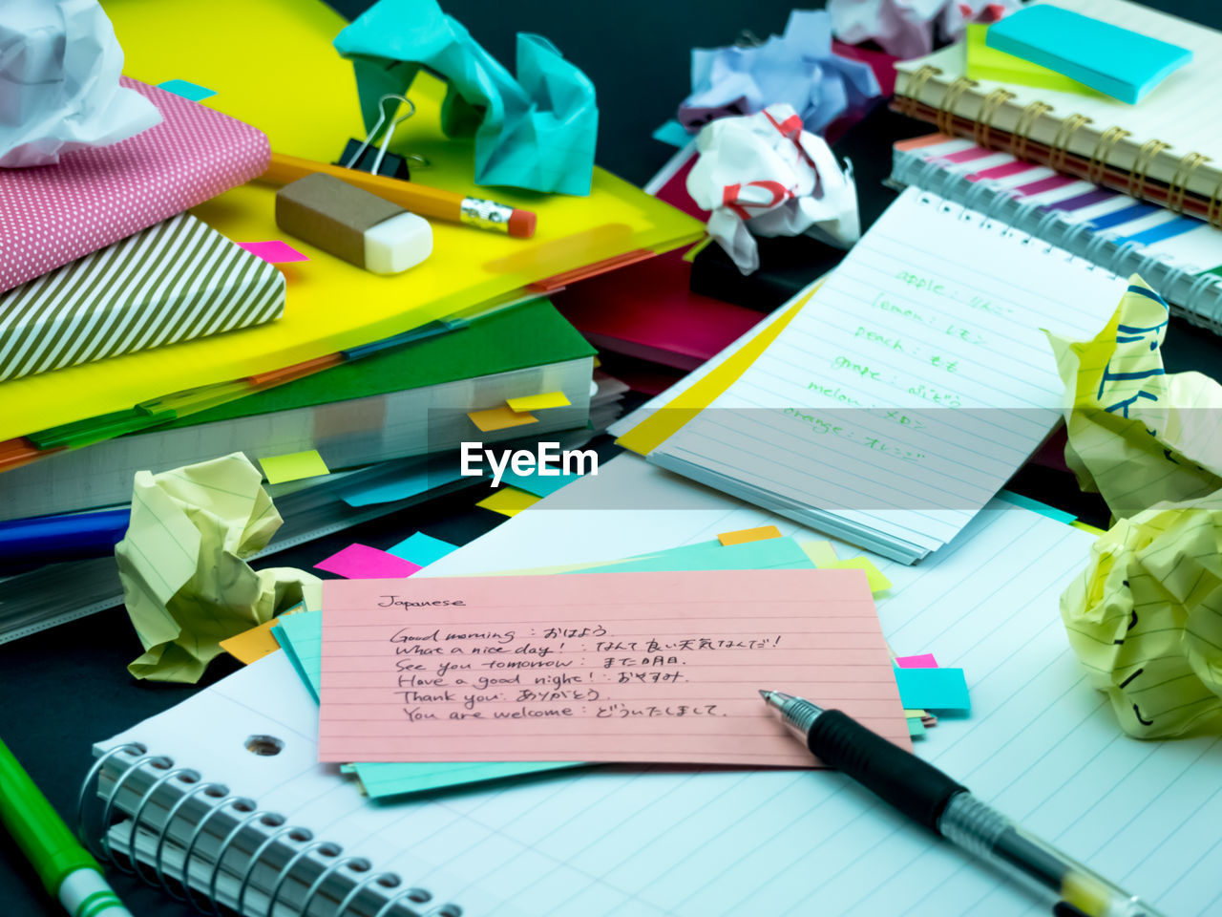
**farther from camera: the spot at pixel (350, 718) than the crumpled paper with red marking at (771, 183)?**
Nope.

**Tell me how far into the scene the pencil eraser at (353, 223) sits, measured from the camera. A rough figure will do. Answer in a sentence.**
I'd say 52 cm.

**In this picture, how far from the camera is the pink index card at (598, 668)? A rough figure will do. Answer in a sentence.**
It's 43 cm away.

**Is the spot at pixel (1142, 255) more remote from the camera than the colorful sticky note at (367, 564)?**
Yep.

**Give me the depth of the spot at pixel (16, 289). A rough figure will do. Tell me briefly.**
Somewhere near 47 cm.

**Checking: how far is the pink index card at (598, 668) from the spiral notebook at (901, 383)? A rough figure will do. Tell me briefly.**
Approximately 13 cm.

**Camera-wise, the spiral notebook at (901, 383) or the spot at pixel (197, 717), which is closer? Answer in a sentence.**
The closer one is the spot at pixel (197, 717).

